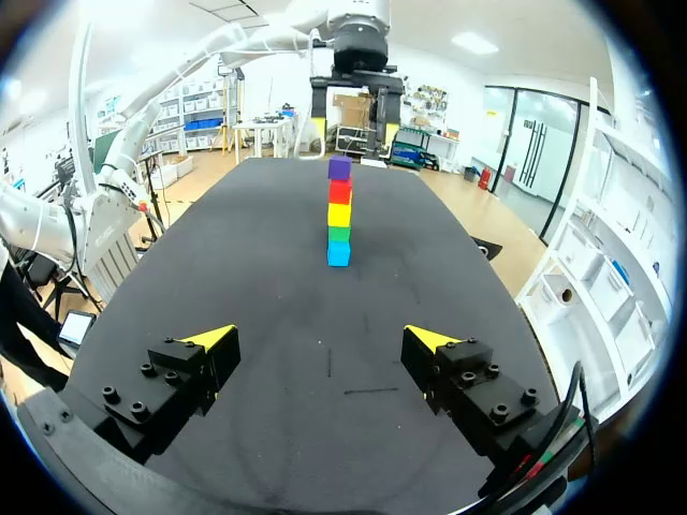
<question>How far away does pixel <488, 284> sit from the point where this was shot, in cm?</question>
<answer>32.8 cm.</answer>
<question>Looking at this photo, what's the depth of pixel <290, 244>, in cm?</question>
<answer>38.2 cm.</answer>
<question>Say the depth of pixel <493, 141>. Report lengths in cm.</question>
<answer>320.1 cm.</answer>
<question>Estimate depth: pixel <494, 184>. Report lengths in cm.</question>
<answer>331.3 cm.</answer>
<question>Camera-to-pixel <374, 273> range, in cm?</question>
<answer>33.9 cm.</answer>
